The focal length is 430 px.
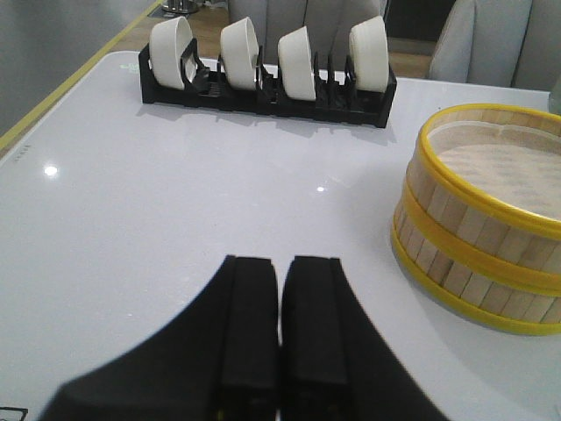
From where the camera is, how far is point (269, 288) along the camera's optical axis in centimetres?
10.1

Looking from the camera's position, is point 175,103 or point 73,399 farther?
point 175,103

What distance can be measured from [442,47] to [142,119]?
68.0cm

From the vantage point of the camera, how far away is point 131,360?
0.07m

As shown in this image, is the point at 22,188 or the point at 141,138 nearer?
the point at 22,188

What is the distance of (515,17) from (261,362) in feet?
3.82

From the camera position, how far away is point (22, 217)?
18.35 inches

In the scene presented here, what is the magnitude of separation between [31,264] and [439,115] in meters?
0.44

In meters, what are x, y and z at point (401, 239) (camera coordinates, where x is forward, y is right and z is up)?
(0.463, 0.129, -0.052)

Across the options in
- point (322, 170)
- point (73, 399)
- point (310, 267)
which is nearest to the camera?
point (73, 399)

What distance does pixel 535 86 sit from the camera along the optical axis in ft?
3.37

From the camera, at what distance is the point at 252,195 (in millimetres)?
535

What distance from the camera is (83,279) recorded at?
1.334ft

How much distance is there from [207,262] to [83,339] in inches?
5.09

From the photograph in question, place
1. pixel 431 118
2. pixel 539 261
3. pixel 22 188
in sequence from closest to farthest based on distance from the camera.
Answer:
pixel 539 261 < pixel 431 118 < pixel 22 188

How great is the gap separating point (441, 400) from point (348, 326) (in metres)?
0.32

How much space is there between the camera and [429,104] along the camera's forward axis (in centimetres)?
80.4

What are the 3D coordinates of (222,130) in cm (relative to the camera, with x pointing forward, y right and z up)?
(65.8, -9.0, 9.3)

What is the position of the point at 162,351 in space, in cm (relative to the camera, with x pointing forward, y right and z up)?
(7.5, -2.1, -2.8)

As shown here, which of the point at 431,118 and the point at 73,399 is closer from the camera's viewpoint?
the point at 73,399

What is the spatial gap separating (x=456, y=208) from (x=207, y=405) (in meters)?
0.35

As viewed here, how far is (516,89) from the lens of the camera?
90.0 cm

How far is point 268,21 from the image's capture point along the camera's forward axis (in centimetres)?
146.3
